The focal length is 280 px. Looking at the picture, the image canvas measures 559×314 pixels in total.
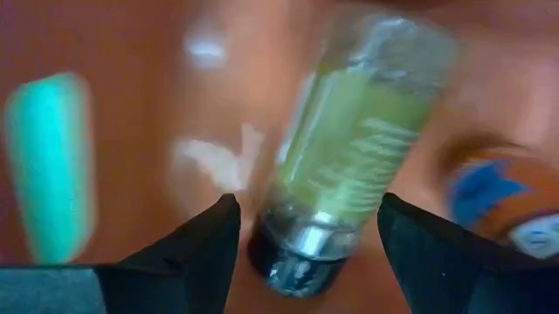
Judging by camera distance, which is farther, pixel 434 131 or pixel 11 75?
pixel 434 131

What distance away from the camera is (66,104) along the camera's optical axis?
118mm

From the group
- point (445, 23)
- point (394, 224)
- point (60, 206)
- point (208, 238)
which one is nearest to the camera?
point (208, 238)

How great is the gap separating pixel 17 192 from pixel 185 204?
7.8cm

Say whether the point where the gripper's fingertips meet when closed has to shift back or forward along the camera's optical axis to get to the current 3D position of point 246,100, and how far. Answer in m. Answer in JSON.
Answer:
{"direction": "forward", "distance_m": 0.019}

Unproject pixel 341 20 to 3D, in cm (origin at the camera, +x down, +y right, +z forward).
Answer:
(-5.8, 2.5, 11.6)

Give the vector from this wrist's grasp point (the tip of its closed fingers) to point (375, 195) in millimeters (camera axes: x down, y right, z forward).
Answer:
(-5, 26, 1)

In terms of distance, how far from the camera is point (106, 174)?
0.136m

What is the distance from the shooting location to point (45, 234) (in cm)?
14.7

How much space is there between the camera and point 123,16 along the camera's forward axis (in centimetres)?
10.7

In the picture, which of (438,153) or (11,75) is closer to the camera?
(11,75)

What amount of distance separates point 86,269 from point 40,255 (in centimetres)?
16.4

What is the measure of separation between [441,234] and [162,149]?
0.390ft

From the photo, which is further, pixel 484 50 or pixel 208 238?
pixel 484 50

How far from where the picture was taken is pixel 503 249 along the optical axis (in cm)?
6.3

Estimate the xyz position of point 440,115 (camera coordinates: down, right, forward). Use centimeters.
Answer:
(-2.1, 7.6, 13.5)

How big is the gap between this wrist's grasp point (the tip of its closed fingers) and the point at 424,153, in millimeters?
74

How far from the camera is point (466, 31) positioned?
12.1cm

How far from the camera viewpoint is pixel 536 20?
120 millimetres

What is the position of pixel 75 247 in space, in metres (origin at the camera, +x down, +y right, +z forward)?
(0.048, -0.113, 0.153)

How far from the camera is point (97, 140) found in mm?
128

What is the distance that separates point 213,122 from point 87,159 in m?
0.061

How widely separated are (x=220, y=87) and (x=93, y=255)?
0.120m

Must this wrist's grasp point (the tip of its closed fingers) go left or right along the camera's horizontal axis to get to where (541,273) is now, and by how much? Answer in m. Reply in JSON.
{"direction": "right", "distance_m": 0.032}

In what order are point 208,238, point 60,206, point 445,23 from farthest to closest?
1. point 60,206
2. point 445,23
3. point 208,238

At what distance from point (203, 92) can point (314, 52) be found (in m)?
0.052

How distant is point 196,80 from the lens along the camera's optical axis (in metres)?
0.122
